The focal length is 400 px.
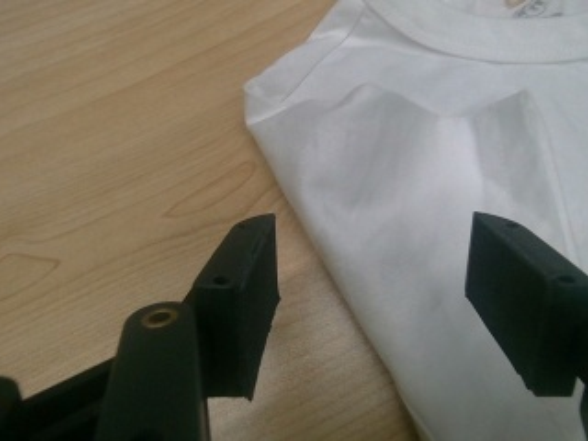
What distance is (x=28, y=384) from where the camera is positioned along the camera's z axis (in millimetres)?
127

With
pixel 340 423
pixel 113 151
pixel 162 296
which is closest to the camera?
pixel 340 423

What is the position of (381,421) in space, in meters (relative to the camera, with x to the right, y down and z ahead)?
(0.025, 0.057, 0.111)

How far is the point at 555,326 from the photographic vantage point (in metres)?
0.064

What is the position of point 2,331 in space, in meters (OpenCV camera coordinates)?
(-0.092, 0.035, 0.135)

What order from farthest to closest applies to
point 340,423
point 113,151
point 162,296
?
point 113,151 → point 162,296 → point 340,423

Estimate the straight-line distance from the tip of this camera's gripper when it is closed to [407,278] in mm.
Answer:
24

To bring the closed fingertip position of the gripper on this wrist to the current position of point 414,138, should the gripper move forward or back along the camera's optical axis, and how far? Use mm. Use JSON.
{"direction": "forward", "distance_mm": 33}

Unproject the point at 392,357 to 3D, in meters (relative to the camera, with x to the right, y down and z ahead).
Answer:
(0.030, 0.041, 0.117)

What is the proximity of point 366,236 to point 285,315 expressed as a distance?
37 millimetres

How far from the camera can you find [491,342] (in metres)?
0.115

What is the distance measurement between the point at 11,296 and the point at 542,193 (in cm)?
18.3

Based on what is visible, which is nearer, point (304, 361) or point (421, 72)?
point (304, 361)

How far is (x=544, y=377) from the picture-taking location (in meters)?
0.067

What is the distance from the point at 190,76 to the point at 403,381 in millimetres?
143

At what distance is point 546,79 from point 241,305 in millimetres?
155

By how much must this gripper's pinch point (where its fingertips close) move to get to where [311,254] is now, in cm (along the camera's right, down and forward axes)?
(-1.4, 0.4, 2.1)

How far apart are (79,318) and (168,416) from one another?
99mm

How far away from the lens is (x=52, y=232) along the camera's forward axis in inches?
5.81

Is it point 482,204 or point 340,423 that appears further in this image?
point 482,204

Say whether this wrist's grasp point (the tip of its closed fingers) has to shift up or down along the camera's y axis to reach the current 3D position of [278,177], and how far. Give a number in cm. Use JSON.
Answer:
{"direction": "up", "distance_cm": 2.3}

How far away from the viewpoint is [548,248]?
0.075 meters

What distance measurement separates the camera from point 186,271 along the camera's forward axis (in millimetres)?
136

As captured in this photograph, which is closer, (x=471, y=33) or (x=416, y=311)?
(x=416, y=311)

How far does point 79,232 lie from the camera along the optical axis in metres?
0.146

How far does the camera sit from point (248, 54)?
173mm
